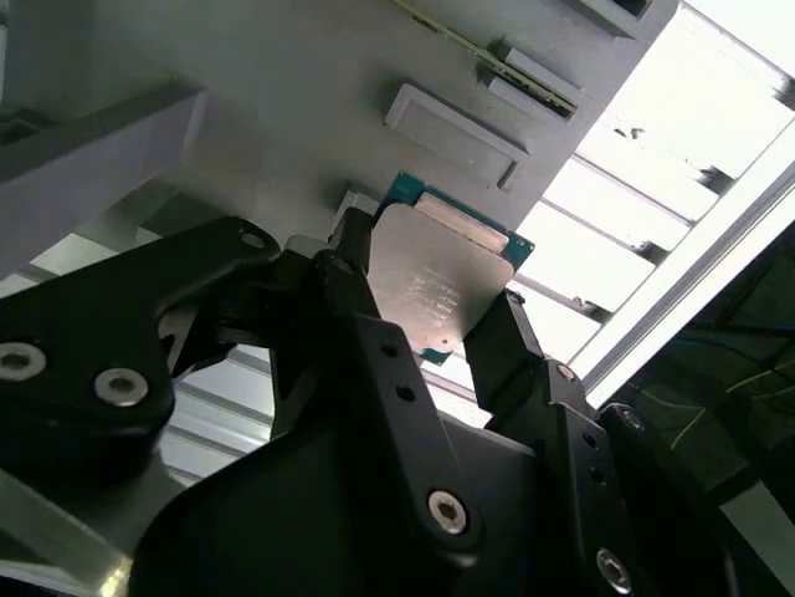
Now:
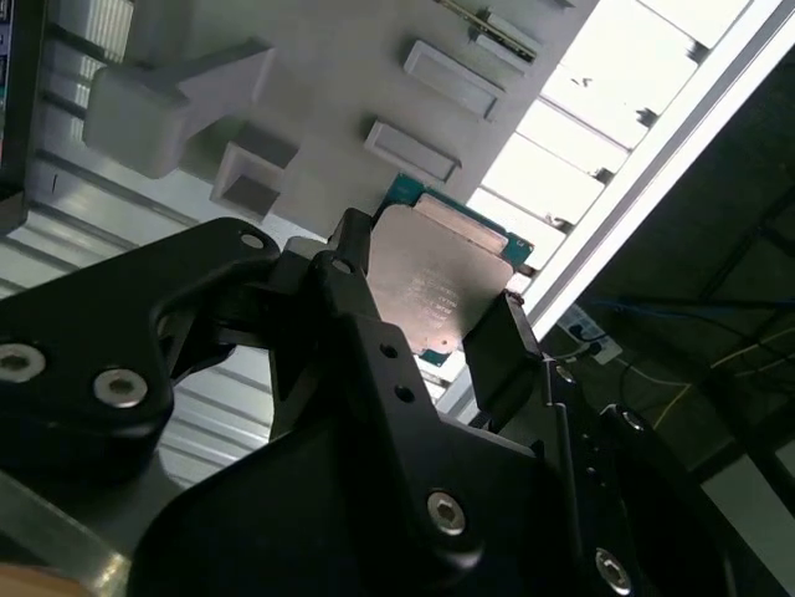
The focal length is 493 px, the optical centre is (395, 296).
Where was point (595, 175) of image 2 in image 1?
[642, 251]
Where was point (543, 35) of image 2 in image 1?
[583, 78]
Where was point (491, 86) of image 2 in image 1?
[508, 145]
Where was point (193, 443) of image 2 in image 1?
hidden
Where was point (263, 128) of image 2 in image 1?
[200, 196]
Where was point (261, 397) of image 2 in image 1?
hidden
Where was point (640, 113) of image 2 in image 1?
[706, 173]
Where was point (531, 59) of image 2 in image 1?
[566, 112]
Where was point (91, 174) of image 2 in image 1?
out of view
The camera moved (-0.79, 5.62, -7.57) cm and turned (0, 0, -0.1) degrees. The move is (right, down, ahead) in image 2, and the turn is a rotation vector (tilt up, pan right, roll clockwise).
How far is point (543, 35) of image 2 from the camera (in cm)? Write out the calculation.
Same point in image 1: (583, 78)
Lens distortion: small
Corrected for the turn = (583, 78) rotated by (0, 0, 0.1) degrees = (583, 78)
Disparity in y = 78 - 35 = 43 px
Pixels from centre = 78 - 296 = -218 px
Depth = (focal length * move down - pixels from centre * move ahead) / disparity = (493 * 5.62 - (-218) * (-7.57)) / 43 = (2770.66 - 1650.26) / 43 = 1120.4 / 43 = 26.1 cm
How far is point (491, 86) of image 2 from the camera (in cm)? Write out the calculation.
Same point in image 1: (508, 145)
Lens distortion: small
Corrected for the turn = (508, 145) rotated by (0, 0, 0.1) degrees = (508, 145)
Disparity in y = 145 - 86 = 59 px
Pixels from centre = 145 - 296 = -151 px
Depth = (focal length * move down - pixels from centre * move ahead) / disparity = (493 * 5.62 - (-151) * (-7.57)) / 59 = (2770.66 - 1143.07) / 59 = 1627.59 / 59 = 27.6 cm
